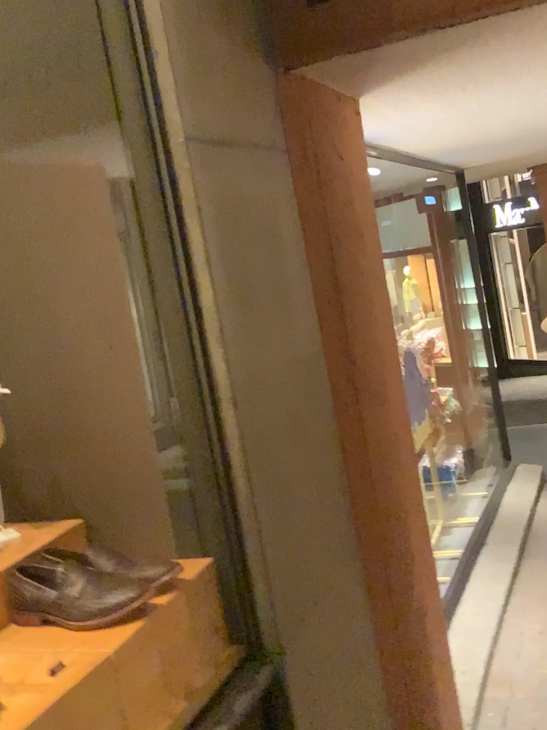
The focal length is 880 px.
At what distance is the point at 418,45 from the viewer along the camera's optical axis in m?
2.07

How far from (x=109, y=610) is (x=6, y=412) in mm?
553

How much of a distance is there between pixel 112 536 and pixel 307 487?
1.46ft

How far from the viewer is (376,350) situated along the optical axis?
8.10 ft

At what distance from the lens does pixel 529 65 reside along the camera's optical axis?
2.57 metres

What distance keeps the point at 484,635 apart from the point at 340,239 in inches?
86.9

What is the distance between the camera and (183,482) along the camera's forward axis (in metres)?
1.73

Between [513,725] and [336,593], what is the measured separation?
1.37 meters

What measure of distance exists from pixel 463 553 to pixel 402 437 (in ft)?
8.38

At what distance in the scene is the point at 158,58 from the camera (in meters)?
1.58

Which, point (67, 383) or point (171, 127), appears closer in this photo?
point (171, 127)

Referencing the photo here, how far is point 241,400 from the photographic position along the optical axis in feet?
5.70

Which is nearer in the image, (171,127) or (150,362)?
(171,127)

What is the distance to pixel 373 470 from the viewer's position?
2346mm

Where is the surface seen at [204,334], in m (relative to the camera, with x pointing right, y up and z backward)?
(-0.13, 0.06, -1.68)

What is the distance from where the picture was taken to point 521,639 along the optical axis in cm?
378

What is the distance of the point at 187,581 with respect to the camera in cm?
164

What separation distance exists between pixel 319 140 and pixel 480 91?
903mm

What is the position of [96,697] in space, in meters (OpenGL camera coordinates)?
(-0.27, -0.51, -1.38)

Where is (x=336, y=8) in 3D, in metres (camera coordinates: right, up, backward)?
(0.14, 0.82, -1.98)

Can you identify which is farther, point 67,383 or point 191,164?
point 67,383
